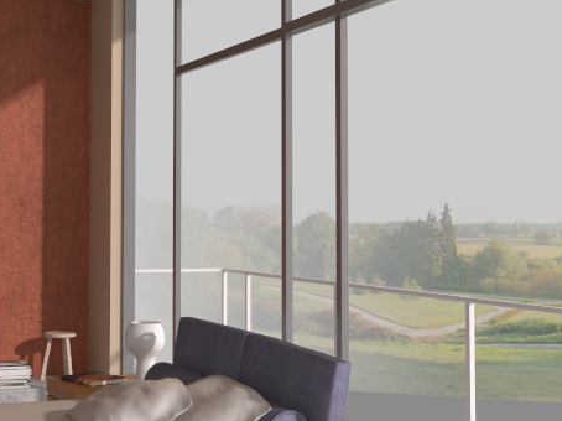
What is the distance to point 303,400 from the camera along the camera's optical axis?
4.22 meters

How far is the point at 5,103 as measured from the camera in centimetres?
807

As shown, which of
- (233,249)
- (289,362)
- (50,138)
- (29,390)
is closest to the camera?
(289,362)

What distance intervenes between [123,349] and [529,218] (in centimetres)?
1706

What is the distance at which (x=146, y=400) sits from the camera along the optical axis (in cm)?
441

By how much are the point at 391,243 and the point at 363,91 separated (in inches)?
135

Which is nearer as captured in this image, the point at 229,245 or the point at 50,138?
the point at 50,138

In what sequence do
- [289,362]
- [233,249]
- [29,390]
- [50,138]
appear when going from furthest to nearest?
1. [233,249]
2. [50,138]
3. [29,390]
4. [289,362]

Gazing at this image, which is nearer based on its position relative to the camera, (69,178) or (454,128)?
(69,178)

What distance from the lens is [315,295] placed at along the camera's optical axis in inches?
976

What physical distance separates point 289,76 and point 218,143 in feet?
65.7

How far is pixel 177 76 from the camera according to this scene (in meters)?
6.98

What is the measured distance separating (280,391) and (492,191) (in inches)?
787

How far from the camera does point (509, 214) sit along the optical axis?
23755 millimetres

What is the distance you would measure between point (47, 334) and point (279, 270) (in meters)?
17.2

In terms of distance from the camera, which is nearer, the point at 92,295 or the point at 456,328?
the point at 92,295

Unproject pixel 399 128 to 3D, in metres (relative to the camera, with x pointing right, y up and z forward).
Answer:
(2.58, 1.81, 24.34)

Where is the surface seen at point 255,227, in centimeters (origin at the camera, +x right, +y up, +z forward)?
(-59, -38, 2515)

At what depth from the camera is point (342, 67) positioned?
498cm

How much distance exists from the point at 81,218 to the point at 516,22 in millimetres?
17225

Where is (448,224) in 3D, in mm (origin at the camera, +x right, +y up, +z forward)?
(3582, -293, 24077)

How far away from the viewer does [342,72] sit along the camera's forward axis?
4.98 meters

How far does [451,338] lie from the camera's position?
78.9 feet
